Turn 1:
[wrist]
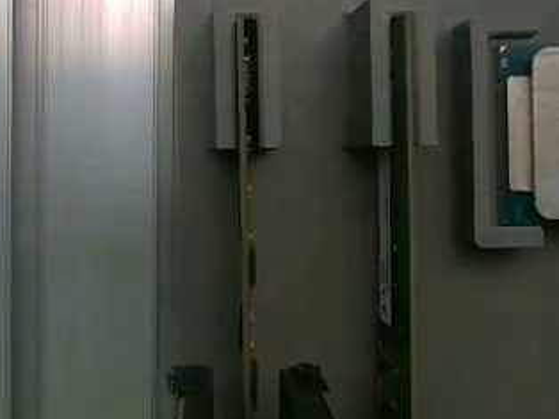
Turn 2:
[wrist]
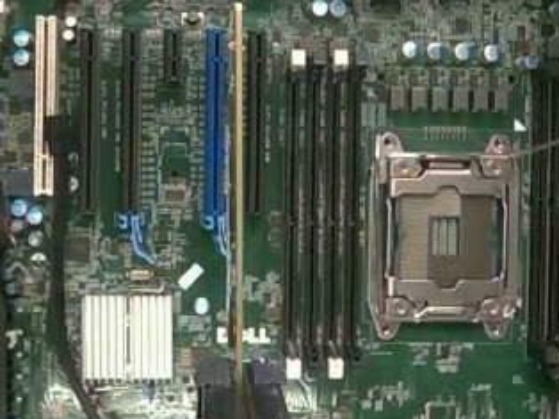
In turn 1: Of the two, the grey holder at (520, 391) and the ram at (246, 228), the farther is the grey holder.
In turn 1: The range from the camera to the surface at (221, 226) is 18.5 cm.
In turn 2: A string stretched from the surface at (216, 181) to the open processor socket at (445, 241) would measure 12.0 cm.
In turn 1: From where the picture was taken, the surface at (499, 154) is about 18.1 cm away.
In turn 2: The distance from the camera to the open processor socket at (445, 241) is 36.5 cm.
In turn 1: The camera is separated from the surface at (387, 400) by 18.5 cm.
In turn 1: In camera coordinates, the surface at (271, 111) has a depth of 16.2 cm.
